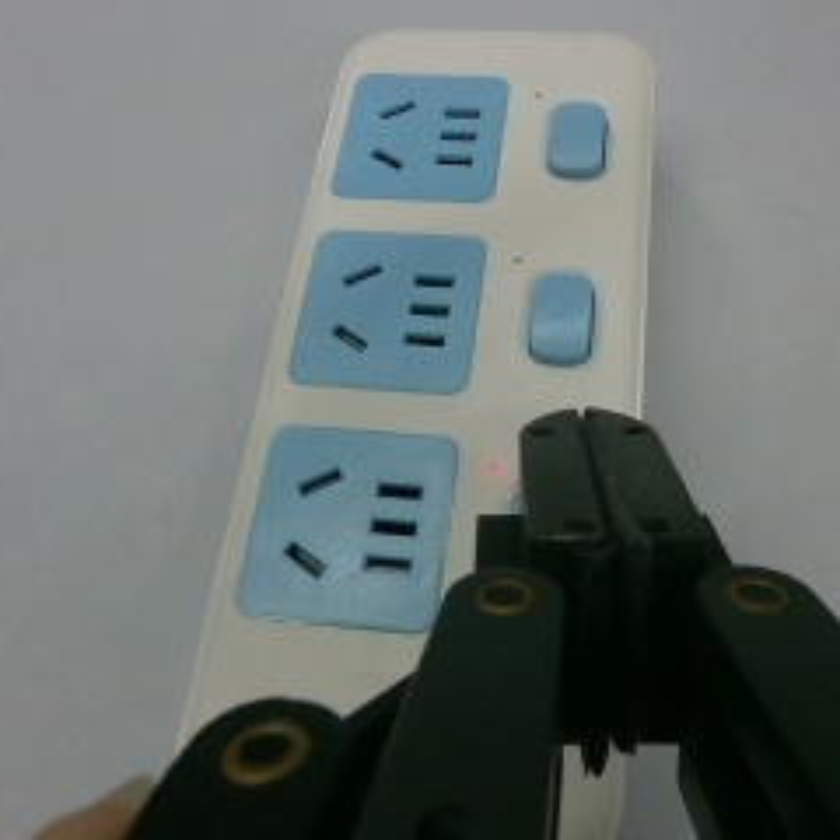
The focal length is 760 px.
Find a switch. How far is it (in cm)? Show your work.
Position in the image: (561, 330)
Edges: (530, 320), (593, 320)
Span in pixels = 593 - 530 = 63 px
Actual span ≈ 1.2 cm
Depth = focal length × actual span / span in pixels = 760 × 1.2 / 63 = 14.5 cm
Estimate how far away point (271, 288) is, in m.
0.185
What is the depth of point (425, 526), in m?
0.130
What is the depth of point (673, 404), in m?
0.168
